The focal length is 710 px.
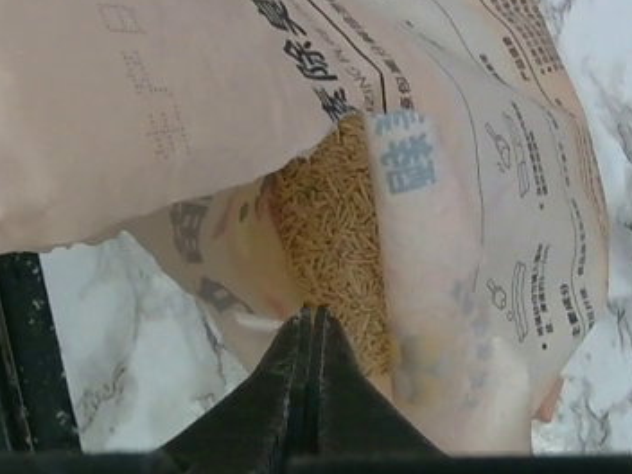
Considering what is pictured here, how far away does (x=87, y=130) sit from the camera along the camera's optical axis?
99 millimetres

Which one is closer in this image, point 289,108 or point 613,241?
point 289,108

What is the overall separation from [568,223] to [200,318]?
19.9 centimetres

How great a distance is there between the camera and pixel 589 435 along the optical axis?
0.325m

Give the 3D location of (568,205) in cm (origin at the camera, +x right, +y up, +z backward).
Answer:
(7.7, 1.0, -21.3)

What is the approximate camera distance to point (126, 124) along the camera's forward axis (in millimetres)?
104

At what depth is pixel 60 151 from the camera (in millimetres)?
95

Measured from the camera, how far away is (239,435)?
0.280ft

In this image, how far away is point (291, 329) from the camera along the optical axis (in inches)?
5.19

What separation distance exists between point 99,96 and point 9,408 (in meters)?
0.312

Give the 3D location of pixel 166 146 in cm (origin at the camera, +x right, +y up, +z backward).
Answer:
(-2.3, 1.4, -10.8)

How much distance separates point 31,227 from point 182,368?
270 mm

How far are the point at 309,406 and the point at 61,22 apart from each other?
0.215 ft

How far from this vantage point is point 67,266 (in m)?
0.361

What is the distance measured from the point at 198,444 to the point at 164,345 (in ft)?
0.921

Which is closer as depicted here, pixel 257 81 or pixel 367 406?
pixel 367 406

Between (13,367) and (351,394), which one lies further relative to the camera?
(13,367)

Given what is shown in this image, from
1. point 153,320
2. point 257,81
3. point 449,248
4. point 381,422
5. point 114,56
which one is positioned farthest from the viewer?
point 153,320

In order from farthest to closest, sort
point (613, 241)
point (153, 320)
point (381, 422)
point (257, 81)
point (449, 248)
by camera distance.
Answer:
1. point (153, 320)
2. point (613, 241)
3. point (449, 248)
4. point (257, 81)
5. point (381, 422)

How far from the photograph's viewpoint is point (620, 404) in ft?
1.063

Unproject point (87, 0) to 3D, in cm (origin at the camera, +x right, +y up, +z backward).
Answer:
(-3.5, 3.6, -11.0)

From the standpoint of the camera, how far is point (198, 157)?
0.113m

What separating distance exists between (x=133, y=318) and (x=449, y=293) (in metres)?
0.234
